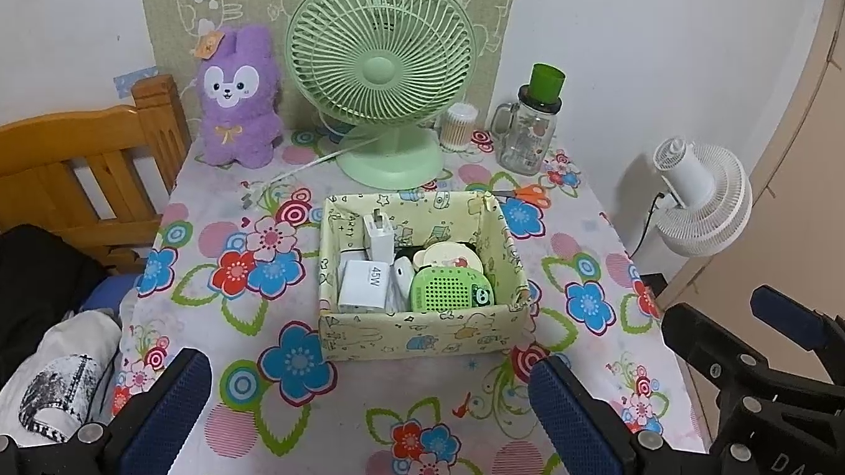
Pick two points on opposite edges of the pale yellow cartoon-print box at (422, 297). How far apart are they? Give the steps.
Real size ≈ 17.6 cm
Opposite edges: (420, 192), (424, 356)
Size in the image = sqrt((424 - 420)^2 + (356 - 192)^2) = 164 px
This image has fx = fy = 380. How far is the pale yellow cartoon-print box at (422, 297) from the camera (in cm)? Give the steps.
Distance = focal length * real size / size in the image = 380 * 17.6 / 164 = 40.8 cm
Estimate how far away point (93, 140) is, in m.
0.57
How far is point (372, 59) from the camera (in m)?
0.37
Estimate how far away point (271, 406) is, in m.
0.36
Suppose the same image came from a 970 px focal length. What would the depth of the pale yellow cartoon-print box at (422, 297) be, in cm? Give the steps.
Distance = focal length * real size / size in the image = 970 * 17.6 / 164 = 104.1 cm
